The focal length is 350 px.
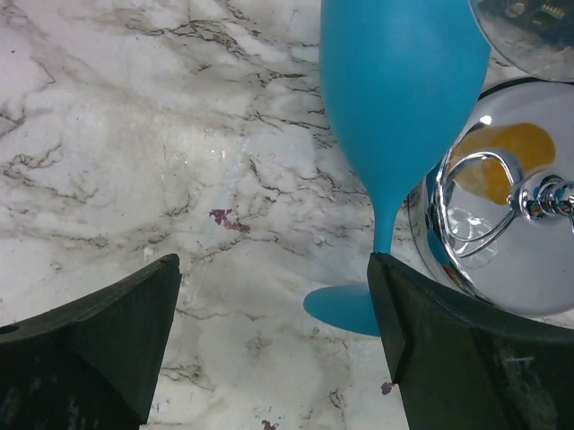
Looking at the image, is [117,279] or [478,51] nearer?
[478,51]

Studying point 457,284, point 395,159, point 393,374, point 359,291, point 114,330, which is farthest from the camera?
point 457,284

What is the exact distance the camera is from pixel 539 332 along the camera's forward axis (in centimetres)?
6.7

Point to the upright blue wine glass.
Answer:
(394, 90)

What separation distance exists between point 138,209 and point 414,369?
168mm

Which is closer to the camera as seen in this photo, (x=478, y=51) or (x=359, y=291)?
(x=478, y=51)

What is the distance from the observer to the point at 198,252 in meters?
0.21

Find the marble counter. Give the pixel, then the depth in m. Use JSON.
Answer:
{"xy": [134, 134], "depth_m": 0.201}

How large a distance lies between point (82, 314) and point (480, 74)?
166 mm

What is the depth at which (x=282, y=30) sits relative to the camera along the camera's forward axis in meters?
0.20

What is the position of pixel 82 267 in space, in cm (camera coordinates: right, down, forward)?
(-12.0, 2.9, 20.3)

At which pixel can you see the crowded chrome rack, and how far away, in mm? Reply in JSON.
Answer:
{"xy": [529, 269], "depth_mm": 208}

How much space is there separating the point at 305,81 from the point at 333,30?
6.0 centimetres

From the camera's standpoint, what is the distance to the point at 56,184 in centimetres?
19.9

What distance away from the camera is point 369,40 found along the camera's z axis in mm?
138

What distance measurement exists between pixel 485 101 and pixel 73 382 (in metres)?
0.23

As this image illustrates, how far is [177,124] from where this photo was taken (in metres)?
0.20

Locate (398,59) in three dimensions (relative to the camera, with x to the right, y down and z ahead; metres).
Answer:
(0.043, -0.062, 0.137)

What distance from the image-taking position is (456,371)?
0.07m

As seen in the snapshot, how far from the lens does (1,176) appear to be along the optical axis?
196 millimetres
